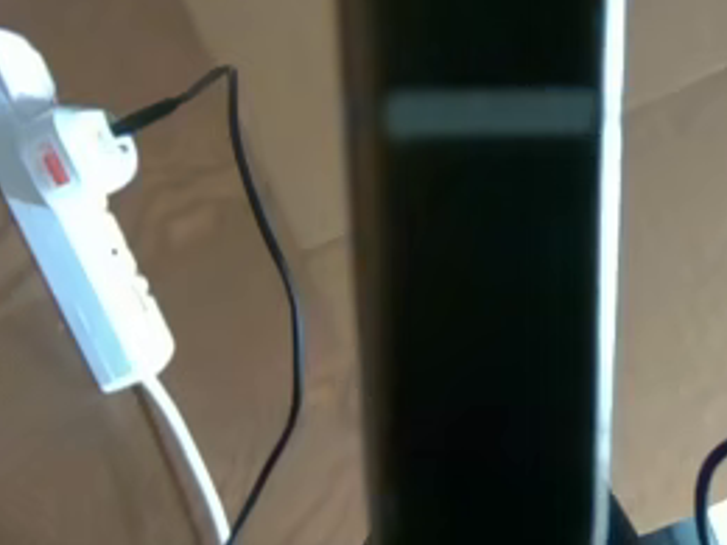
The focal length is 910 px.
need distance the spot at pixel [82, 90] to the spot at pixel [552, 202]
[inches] 25.3 inches
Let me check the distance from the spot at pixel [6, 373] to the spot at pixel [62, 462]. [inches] 2.0 inches
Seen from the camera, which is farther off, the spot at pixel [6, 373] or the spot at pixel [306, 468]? the spot at pixel [306, 468]
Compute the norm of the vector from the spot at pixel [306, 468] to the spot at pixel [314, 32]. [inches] 16.5 inches
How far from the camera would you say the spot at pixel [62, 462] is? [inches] 18.7 inches
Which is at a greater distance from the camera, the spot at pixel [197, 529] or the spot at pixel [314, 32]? the spot at pixel [314, 32]
